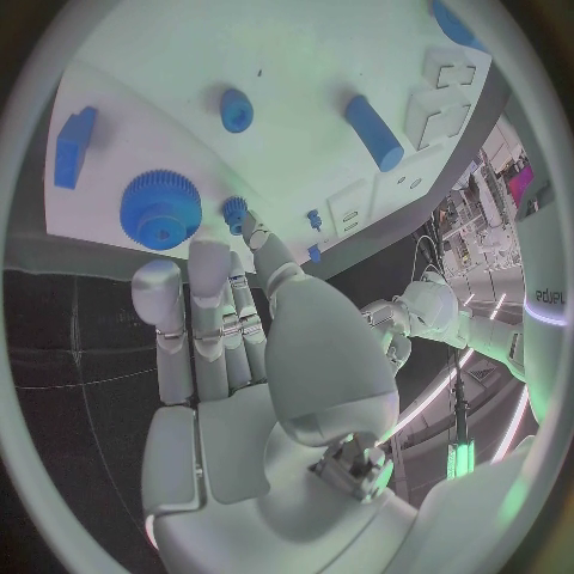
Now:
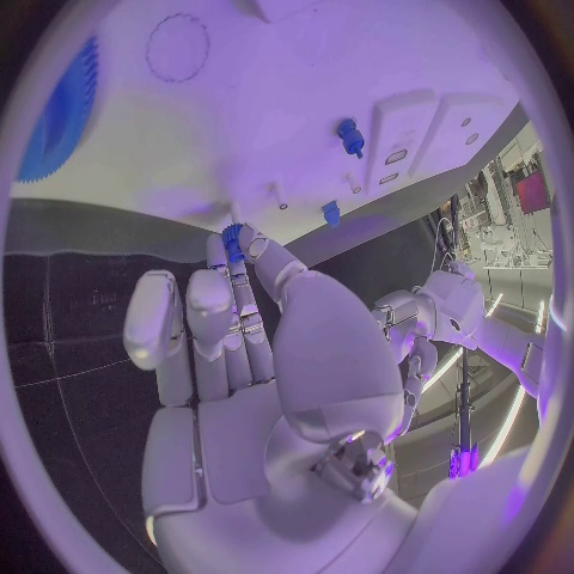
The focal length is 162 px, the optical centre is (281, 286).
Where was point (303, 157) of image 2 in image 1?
[289, 230]
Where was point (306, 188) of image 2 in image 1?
[293, 243]
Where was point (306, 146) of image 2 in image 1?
[291, 225]
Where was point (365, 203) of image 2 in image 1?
[339, 242]
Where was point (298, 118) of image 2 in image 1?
[285, 216]
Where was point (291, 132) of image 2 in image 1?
[282, 222]
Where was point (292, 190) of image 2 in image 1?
[284, 245]
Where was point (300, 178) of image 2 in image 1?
[289, 239]
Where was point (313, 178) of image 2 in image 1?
[297, 238]
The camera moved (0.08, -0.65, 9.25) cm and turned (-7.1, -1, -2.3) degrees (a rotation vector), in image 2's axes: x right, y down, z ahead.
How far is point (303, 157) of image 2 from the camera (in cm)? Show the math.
Same point in image 1: (289, 230)
Lens distortion: too large to triangulate
Depth: about 10.5 cm
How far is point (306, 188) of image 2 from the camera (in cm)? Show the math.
Same point in image 1: (293, 243)
Lens distortion: too large to triangulate
Depth: about 14.5 cm
